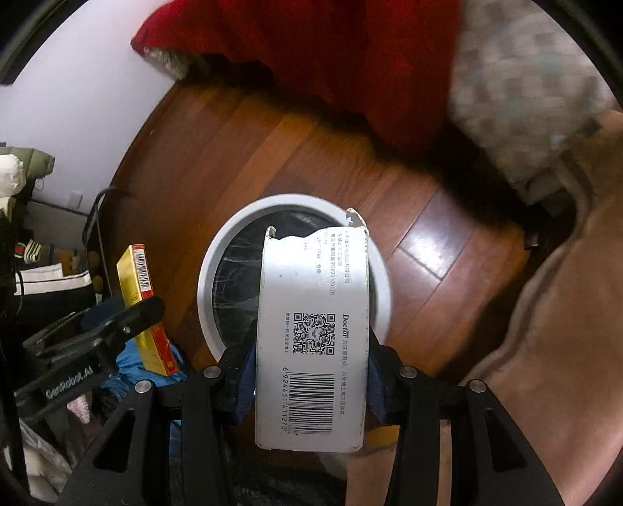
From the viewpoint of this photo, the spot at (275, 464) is 0.522 m away.
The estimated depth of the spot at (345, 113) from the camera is 0.573 m.
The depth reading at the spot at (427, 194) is 0.481 m.
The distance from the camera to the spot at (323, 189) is 0.572 m.
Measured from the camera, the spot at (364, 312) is 0.098 m away.
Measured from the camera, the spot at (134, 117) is 0.880 m away.
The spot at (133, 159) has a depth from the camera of 1.000 m.
